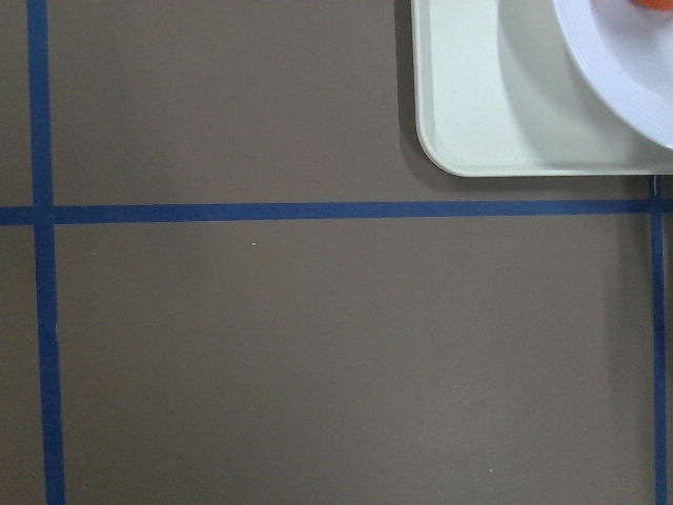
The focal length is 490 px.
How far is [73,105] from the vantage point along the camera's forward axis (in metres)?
0.27

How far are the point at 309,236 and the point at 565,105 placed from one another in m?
0.20

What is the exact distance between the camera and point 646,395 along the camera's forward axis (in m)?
0.34

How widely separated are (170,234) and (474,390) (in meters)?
0.21

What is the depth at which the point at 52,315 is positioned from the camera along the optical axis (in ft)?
0.88

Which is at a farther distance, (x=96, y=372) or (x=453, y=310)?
(x=453, y=310)

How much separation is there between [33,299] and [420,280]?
0.22 metres

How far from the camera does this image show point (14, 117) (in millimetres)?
266

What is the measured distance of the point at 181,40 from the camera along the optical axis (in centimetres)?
28.4

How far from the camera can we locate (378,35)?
1.009 ft

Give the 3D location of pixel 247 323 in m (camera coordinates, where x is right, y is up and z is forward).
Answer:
(-0.053, -0.040, 0.289)

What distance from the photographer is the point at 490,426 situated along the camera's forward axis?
31.8cm

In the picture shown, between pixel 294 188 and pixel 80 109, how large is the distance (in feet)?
0.42

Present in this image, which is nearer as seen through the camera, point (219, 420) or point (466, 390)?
point (219, 420)

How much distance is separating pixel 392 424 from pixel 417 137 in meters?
0.18

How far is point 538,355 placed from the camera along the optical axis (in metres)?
0.33

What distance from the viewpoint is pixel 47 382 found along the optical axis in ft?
0.87

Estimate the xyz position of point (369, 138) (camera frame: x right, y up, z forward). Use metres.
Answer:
(0.020, 0.073, 0.306)

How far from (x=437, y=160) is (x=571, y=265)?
122 millimetres

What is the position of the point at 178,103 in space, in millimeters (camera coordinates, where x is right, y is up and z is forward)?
(-92, 88, 283)

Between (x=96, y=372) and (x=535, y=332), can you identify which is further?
(x=535, y=332)
